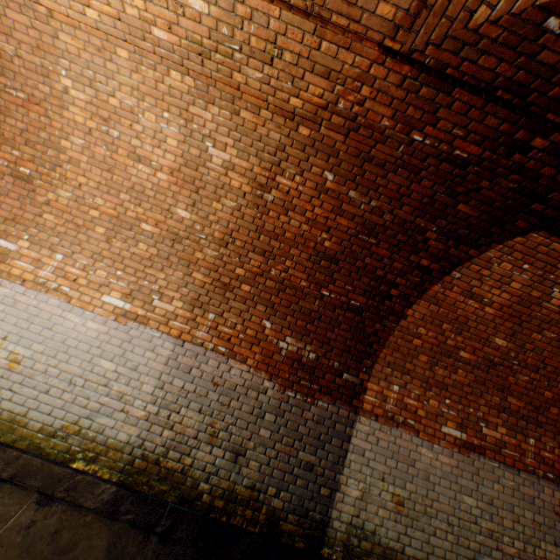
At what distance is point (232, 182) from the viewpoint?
376 cm

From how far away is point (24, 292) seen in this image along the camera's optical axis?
358 centimetres

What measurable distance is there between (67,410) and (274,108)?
13.7ft

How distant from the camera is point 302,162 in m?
3.47

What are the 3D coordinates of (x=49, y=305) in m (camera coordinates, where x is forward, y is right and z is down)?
(3.58, -2.95, 0.33)

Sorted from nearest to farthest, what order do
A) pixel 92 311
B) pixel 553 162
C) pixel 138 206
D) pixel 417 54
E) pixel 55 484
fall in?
pixel 417 54, pixel 553 162, pixel 55 484, pixel 92 311, pixel 138 206

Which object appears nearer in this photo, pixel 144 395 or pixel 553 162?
pixel 553 162

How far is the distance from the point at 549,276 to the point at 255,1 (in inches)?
181

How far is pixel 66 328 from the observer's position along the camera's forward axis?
3533mm

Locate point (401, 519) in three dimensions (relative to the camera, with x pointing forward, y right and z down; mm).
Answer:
(3482, 1507, 2976)

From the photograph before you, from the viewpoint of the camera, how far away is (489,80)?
229 cm

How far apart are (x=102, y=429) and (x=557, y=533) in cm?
605

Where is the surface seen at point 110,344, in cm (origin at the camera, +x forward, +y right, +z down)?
(356, -215, 82)

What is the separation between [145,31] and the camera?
9.06 ft

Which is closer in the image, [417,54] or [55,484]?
[417,54]

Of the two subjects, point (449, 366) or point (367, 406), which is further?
point (449, 366)

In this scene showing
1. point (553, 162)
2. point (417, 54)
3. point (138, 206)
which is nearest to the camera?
point (417, 54)

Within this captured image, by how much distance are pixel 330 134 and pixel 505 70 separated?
154cm

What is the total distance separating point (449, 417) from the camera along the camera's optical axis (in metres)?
4.02

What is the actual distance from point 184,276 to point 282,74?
8.79 feet

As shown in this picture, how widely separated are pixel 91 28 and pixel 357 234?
3826 mm

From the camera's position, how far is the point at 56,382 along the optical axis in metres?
3.31

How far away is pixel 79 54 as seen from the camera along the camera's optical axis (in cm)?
324
